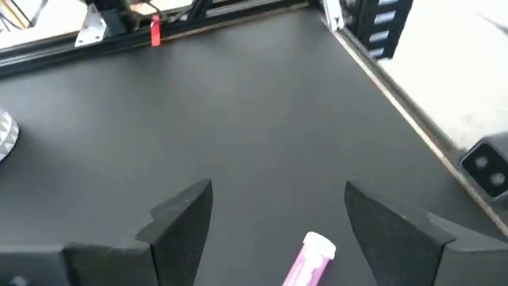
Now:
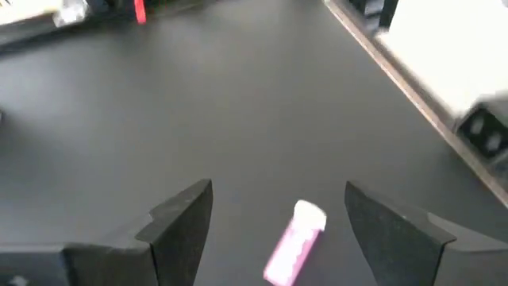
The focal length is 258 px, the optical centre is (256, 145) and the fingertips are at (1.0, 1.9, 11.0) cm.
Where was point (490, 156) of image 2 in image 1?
[493, 194]
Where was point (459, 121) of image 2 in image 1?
[464, 155]
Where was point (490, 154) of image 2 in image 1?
[494, 192]
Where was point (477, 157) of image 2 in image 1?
[481, 192]
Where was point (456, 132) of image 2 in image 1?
[461, 165]
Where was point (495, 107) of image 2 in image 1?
[498, 145]
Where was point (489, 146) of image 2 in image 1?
[493, 183]
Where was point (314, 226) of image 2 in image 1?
[324, 254]
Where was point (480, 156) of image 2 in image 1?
[484, 192]
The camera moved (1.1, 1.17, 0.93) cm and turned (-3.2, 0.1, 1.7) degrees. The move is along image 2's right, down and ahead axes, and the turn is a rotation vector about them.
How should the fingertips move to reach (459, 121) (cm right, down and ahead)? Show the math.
In image 1: (464, 155)
Lens distortion: small
Corrected for the turn = (464, 155) rotated by (3.2, -0.1, -1.7) degrees = (463, 134)
Disparity in y = 134 - 121 = 13 px
Pixels from centre = 134 - 145 = -11 px
Depth = (focal length * move down - pixels from centre * move ahead) / disparity = (258 * 1.17 - (-11) * 0.93) / 13 = (301.86 - (-10.23)) / 13 = 312.09 / 13 = 24.0 cm
Right of the camera ≈ 19.2 cm
Down from the camera ≈ -2.2 cm
From the fingertips = (right, down, depth) - fingertips = (19.2, -2.2, 24.0) - (1.0, 1.9, 11.0) = (18.2, -4.1, 13.0) cm
Between the fingers? no
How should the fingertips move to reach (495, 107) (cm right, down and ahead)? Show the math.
In image 1: (498, 145)
Lens distortion: small
Corrected for the turn = (498, 145) rotated by (3.2, -0.1, -1.7) degrees = (497, 123)
Disparity in y = 123 - 107 = 16 px
Pixels from centre = 123 - 145 = -22 px
Depth = (focal length * move down - pixels from centre * move ahead) / disparity = (258 * 1.17 - (-22) * 0.93) / 16 = (301.86 - (-20.46)) / 16 = 322.32 / 16 = 20.1 cm
Right of the camera ≈ 18.9 cm
Down from the camera ≈ -3.0 cm
From the fingertips = (right, down, depth) - fingertips = (18.9, -3.0, 20.1) - (1.0, 1.9, 11.0) = (17.9, -4.9, 9.1) cm
Between the fingers? no
